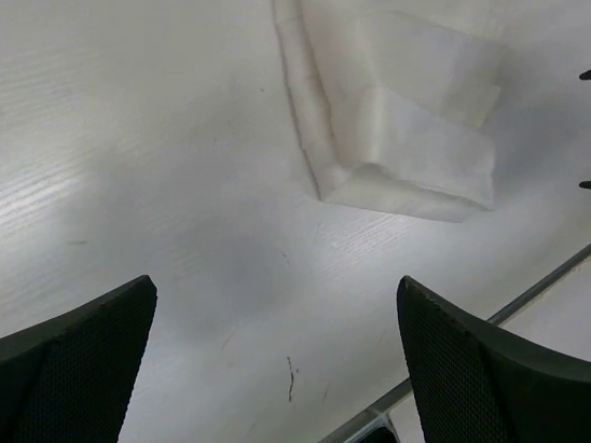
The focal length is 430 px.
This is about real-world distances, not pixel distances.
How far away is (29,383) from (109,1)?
0.862 ft

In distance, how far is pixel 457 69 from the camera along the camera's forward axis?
0.376 m

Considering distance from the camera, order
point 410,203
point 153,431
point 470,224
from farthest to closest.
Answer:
point 470,224 > point 410,203 > point 153,431

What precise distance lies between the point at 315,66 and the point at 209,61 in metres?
0.081

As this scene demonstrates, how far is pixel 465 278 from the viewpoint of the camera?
41.4 centimetres

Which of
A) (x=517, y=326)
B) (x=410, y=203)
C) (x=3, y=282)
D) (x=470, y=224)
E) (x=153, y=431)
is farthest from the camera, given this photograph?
(x=517, y=326)

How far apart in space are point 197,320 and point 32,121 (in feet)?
0.554

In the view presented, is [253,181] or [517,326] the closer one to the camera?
[253,181]

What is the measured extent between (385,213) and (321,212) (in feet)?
0.202

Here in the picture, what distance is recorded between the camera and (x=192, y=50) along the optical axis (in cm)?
29.0

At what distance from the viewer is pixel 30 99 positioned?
25.4 cm

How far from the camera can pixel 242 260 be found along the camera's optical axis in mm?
318

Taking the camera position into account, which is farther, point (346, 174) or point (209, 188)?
point (346, 174)

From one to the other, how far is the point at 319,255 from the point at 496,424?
27.0 cm

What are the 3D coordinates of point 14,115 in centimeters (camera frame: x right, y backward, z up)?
(-16.8, -25.1, 6.3)

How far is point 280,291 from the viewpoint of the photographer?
1.093 feet

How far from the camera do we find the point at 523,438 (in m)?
0.066

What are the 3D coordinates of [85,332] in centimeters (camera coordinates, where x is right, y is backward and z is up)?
(-4.9, -9.7, -2.6)

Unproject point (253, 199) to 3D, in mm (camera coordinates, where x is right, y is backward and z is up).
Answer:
(-31, -318, 16)

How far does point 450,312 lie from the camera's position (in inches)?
4.22

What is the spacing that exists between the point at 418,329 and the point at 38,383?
9.4cm

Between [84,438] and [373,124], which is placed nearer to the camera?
[84,438]

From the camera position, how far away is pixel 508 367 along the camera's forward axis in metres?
0.072
